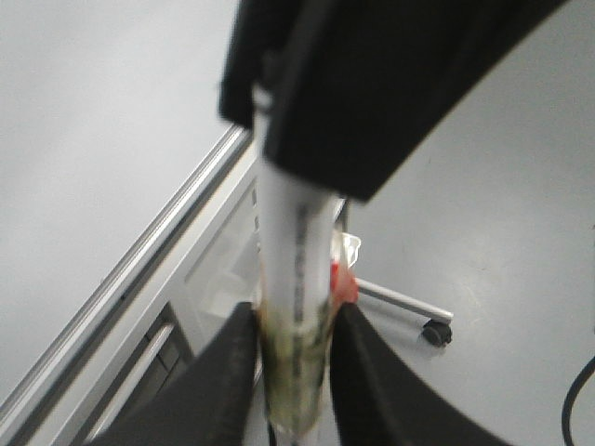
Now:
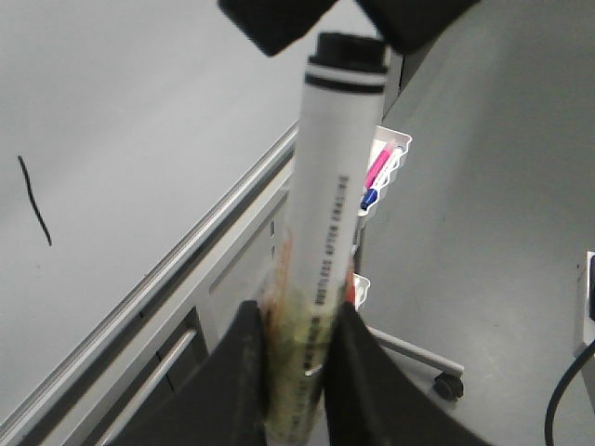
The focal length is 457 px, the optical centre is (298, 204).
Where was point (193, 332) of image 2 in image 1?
[171, 325]
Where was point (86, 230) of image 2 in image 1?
[10, 244]
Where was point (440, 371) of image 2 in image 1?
[428, 318]
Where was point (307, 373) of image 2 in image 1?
moved
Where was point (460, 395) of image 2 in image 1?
[449, 341]
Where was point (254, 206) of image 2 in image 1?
[231, 177]
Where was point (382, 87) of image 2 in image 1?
moved
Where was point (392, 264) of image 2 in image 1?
[378, 213]
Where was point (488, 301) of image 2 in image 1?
[475, 245]
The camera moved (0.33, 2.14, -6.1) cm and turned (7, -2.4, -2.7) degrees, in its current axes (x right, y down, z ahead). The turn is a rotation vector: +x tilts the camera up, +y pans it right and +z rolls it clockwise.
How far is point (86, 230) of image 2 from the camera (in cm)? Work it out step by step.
Same point in image 1: (10, 244)
Lens distortion: small
With the camera's turn undone = (10, 244) rotated by (-7, 2.4, 2.7) degrees = (29, 286)
Disparity in x = 29 - 86 = -57 px
Pixels from centre = 29 - 298 = -269 px
Depth = (focal length × move right - pixels from centre × move ahead) / disparity = (457 × 0.33 - (-269) × (-6.1)) / (-57) = (150.81 - 1640.9) / (-57) = -1490.09 / (-57) = 26.1 cm
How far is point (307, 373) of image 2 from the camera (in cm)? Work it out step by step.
Same point in image 1: it moved, so can't triangulate
Depth by eye ≈ 9.7 cm
